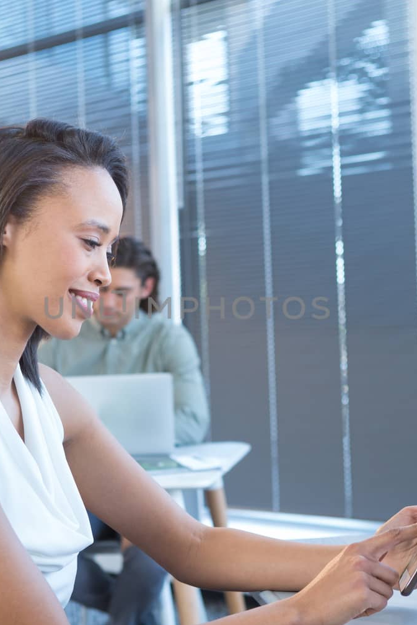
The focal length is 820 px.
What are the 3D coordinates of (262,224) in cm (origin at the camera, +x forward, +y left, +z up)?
(335, -22, 36)

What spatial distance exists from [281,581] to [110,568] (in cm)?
174

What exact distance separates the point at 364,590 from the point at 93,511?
1.84ft

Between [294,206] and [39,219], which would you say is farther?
[294,206]

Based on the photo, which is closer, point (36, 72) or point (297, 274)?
point (297, 274)

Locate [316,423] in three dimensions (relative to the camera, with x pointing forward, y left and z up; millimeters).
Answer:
(3237, -423, -433)

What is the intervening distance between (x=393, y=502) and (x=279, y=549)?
2.09 m

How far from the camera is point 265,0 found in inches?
132

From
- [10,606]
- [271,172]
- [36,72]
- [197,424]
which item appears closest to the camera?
[10,606]

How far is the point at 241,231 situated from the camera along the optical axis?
11.2ft

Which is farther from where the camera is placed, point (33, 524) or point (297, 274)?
point (297, 274)

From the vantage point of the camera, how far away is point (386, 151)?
3.06 meters

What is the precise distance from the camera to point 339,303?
3.18 meters

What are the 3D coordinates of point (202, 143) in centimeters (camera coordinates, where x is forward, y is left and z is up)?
(353, 3, 73)

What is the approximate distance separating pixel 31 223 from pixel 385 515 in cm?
239

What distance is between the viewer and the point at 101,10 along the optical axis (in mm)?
3806

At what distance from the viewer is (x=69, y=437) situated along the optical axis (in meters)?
1.23

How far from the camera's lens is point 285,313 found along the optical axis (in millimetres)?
3292

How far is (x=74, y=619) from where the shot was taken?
316 cm

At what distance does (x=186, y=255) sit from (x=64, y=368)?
2.70ft

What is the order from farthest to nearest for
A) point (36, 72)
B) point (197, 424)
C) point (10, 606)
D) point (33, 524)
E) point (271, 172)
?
1. point (36, 72)
2. point (271, 172)
3. point (197, 424)
4. point (33, 524)
5. point (10, 606)

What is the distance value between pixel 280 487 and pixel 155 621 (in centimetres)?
120

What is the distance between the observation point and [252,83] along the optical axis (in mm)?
3371
